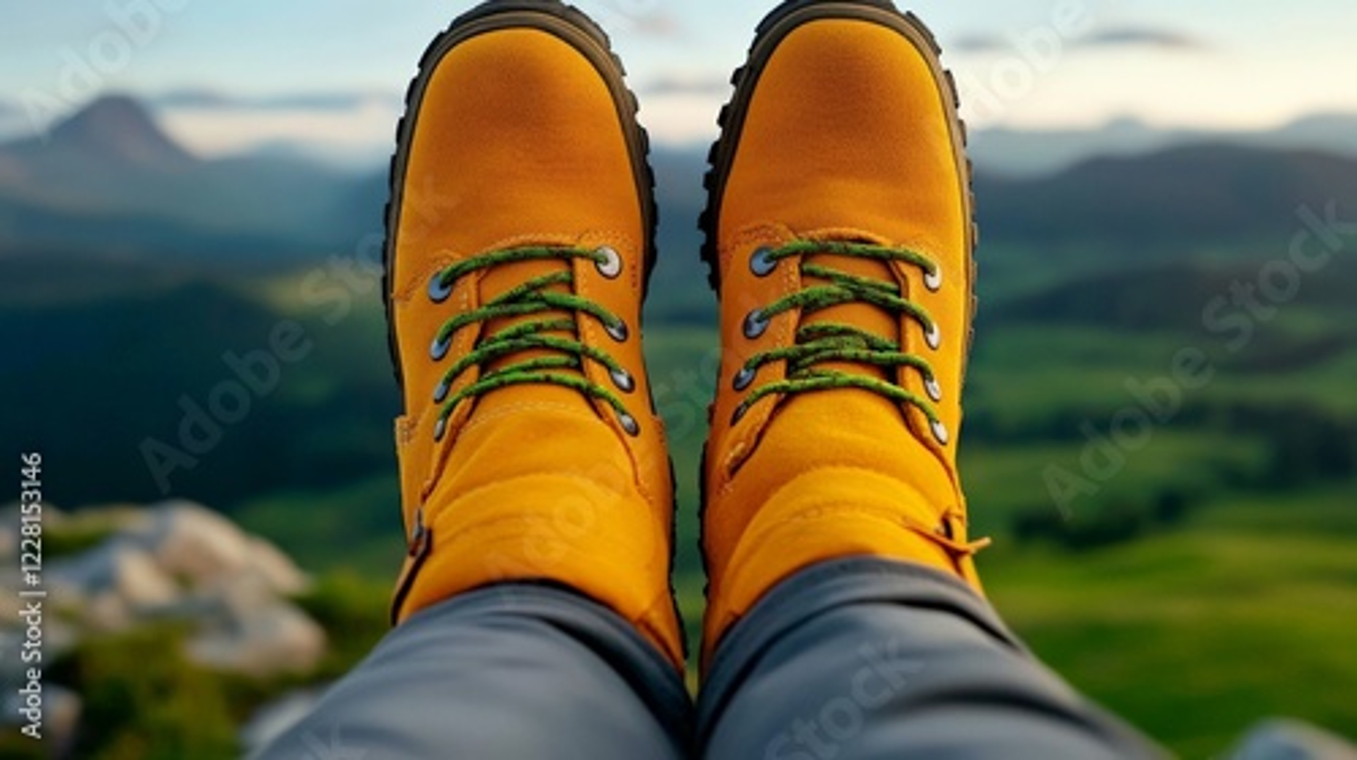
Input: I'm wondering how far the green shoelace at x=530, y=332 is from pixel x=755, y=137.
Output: approximately 14.9 cm
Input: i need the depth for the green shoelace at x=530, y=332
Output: approximately 89.6 cm
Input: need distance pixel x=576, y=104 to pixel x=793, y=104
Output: approximately 9.3 cm
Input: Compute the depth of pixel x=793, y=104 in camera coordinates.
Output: approximately 96.8 cm
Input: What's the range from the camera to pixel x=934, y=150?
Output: approximately 97.0 cm
